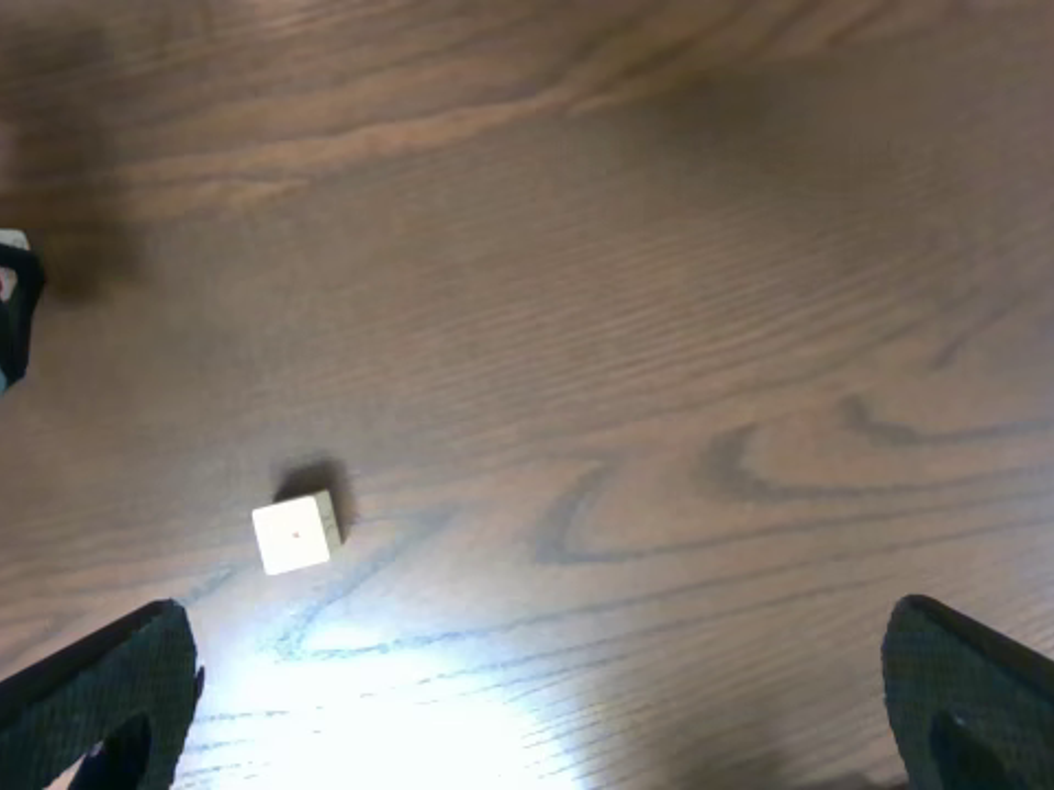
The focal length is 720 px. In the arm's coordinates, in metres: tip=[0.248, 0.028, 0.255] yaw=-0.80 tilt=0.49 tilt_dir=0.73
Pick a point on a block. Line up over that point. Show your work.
Block: pixel (295, 525)
Where the gripper would land: (517, 494)
Gap right in the image: about -0.102 m
Gap up in the image: about -0.013 m
Image right, in the arm's axes = (cos(yaw), sin(yaw)) = (cos(-0.80), sin(-0.80)) = (0.697, -0.717)
Image up, in the arm's axes = (-sin(yaw), cos(yaw)) = (0.717, 0.697)
Move = gap right * image right + gap up * image up = -0.102 * (0.697, -0.717) + (-0.013) * (0.717, 0.697) = (-0.080, 0.064) m
Goal = tip + move = (0.248, 0.028) + (-0.080, 0.064) = (0.168, 0.092) m
Distance to move = sqrt((-0.080)^2 + 0.064^2) = 0.102 m
Lined up before the move (within 0.02 m)? 0.102 >= 0.02, so no
